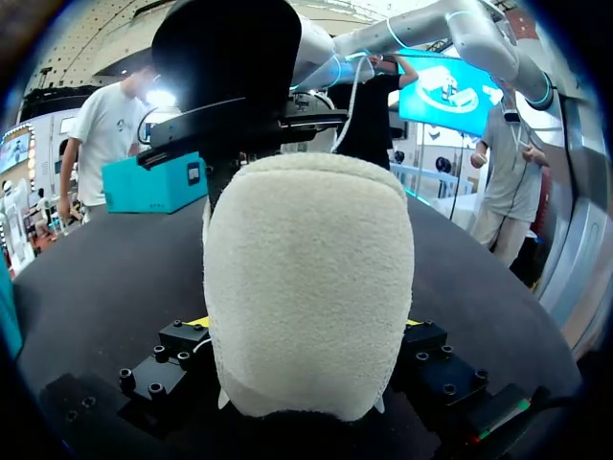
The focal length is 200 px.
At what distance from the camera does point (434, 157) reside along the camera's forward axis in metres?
3.219

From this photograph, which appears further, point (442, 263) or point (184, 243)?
point (184, 243)

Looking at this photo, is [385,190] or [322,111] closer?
[385,190]

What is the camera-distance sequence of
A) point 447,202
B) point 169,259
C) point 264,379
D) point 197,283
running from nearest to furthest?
point 264,379 → point 197,283 → point 169,259 → point 447,202

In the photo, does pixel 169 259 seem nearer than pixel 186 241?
Yes

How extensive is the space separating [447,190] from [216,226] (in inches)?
128.93

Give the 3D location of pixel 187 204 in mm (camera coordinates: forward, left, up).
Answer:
(427, 283, 72)

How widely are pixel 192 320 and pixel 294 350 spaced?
137 millimetres

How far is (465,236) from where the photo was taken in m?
0.323

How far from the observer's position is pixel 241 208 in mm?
48

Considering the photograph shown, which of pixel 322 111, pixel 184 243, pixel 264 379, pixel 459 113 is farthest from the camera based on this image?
pixel 459 113

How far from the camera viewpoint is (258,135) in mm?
99

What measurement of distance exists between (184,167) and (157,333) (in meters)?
0.399

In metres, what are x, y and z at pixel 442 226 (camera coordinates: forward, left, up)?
(0.363, -0.294, 0.017)

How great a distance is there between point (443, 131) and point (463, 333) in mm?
4138

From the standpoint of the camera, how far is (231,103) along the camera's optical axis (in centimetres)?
8.8

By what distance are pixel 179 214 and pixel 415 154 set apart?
486.8cm

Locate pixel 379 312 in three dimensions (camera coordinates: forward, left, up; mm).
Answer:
(45, -19, -19)

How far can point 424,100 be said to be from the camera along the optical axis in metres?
1.038

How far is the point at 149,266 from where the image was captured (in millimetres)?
194

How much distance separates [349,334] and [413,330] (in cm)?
4.1

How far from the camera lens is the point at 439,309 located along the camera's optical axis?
0.508 feet

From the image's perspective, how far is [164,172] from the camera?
1.081 ft
